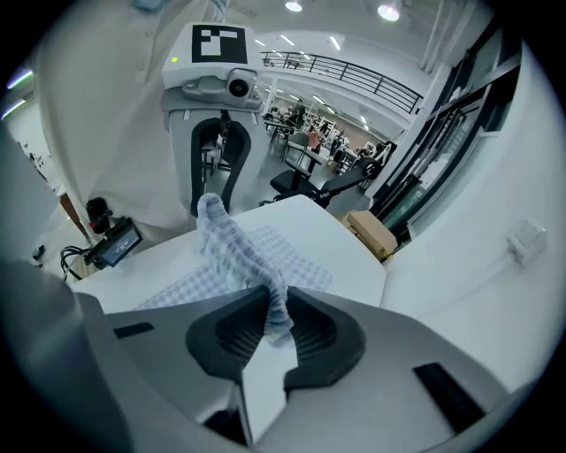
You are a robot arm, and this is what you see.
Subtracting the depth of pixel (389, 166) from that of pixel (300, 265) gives -236.0cm.
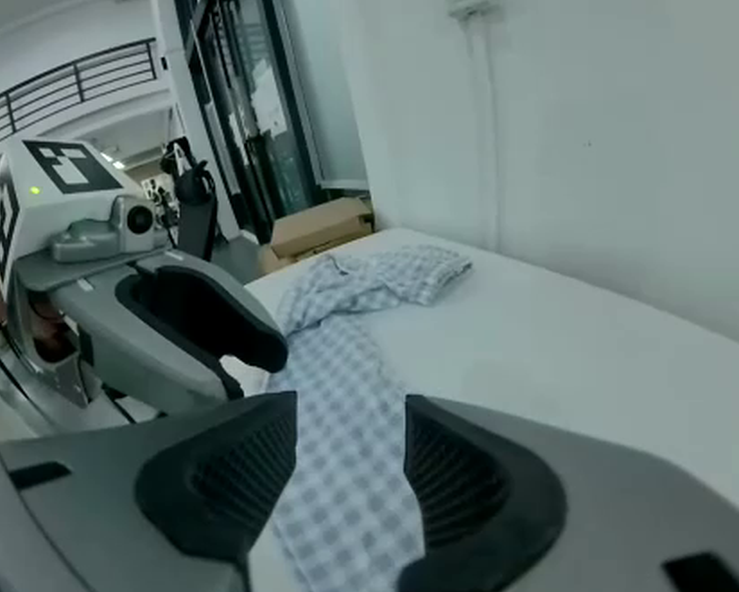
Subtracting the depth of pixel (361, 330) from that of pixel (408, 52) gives 8.0cm.
